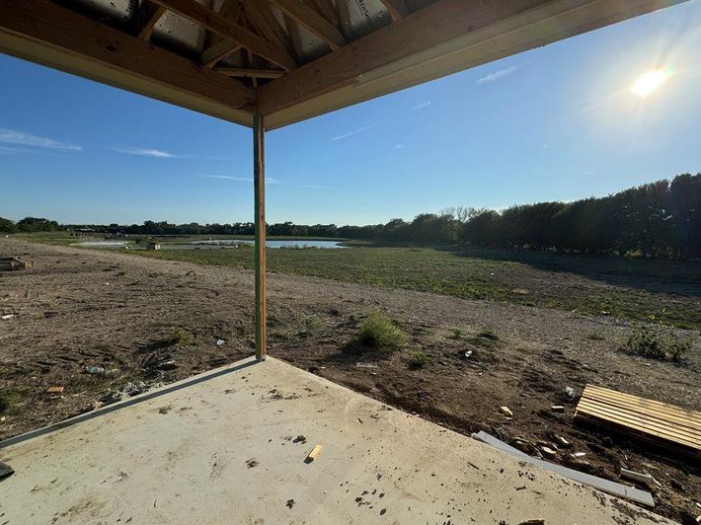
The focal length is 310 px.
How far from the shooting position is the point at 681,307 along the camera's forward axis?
7864 mm

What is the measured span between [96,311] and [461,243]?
35.6m

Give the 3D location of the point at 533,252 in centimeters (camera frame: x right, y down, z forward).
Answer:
(1442, -79, 2555)

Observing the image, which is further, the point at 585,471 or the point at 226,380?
the point at 226,380

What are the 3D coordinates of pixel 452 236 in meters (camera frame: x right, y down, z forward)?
(12.31, -3.14, 38.80)

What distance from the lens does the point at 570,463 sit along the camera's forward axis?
2.01 meters

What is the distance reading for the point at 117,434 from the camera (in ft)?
6.31

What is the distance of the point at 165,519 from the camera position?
1372 mm

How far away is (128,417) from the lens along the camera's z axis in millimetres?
2100

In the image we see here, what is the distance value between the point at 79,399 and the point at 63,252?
21.6 meters

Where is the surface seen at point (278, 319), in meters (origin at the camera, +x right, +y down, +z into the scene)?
(-1.24, 0.98, 5.31)

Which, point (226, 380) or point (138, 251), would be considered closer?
point (226, 380)

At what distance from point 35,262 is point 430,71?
1707 cm

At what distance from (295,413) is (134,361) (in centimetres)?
226

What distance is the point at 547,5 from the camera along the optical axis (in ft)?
4.74

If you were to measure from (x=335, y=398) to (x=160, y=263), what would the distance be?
46.6ft

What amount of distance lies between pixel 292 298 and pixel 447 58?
6.07 meters

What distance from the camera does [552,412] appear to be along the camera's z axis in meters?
2.62

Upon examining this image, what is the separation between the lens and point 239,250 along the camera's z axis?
95.6 ft

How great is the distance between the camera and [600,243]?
20591 millimetres

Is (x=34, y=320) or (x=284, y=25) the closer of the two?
(x=284, y=25)

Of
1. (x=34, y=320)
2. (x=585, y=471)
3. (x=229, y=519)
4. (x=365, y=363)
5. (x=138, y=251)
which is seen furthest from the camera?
(x=138, y=251)

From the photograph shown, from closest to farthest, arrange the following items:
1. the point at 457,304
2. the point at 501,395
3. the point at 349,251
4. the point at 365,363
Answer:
the point at 501,395, the point at 365,363, the point at 457,304, the point at 349,251
